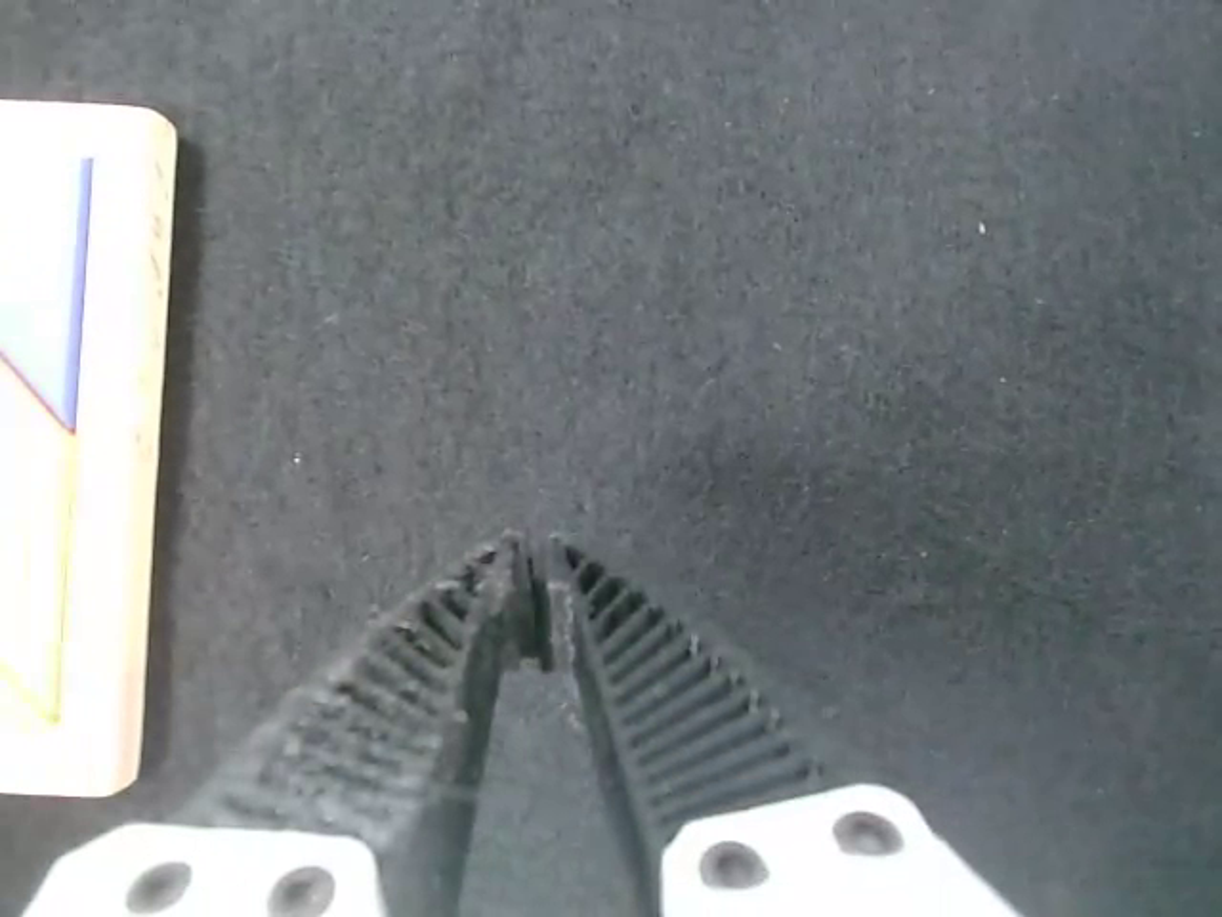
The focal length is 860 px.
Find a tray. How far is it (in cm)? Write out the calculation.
Location: (115, 438)
Opposite edges: (88, 104), (88, 795)
Apparent size = 795 - 104 = 691 px
Physical size ≈ 12.0 cm
Depth = focal length · physical size / apparent size = 860 · 12.0 / 691 = 14.9 cm
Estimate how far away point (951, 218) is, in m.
0.163
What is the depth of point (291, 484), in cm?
15.8
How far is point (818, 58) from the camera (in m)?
0.165
